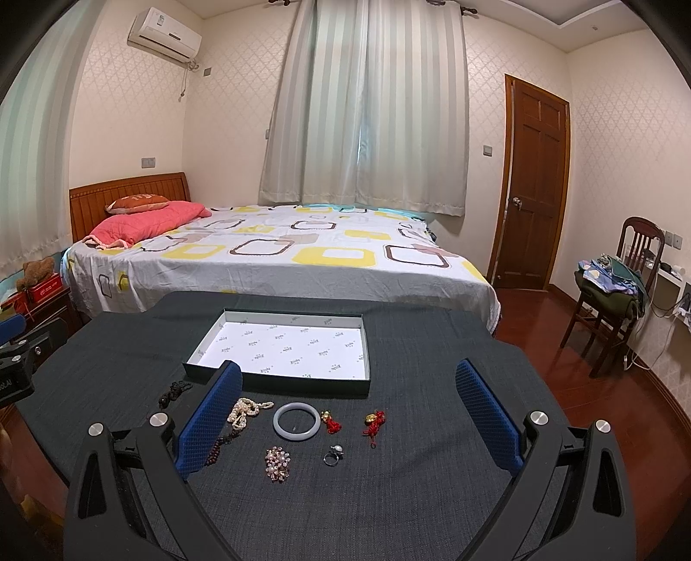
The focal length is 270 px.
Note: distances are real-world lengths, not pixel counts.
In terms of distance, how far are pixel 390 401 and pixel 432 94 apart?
7.124ft

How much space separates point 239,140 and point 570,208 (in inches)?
124.15

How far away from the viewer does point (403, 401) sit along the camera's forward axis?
397mm

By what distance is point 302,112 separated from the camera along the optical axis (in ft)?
5.675

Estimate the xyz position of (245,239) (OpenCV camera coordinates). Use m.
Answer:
(-0.444, -0.211, 1.058)

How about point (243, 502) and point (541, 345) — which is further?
point (541, 345)

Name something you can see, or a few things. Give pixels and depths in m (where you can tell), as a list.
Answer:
- chair (612,336)
- door (536,185): 1.818 m

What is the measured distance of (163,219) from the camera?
1271 millimetres

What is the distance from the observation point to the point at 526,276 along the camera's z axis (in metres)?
2.180

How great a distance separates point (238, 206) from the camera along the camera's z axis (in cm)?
211.8

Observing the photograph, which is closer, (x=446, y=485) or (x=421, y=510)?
(x=421, y=510)

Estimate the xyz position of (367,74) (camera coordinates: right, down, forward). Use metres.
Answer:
(0.142, -1.673, 1.563)

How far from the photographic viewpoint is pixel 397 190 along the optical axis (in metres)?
1.907

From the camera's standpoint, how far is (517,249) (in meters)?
2.074

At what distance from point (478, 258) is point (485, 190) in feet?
2.009

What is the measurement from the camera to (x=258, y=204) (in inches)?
82.81

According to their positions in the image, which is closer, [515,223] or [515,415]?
[515,415]

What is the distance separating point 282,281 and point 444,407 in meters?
0.565
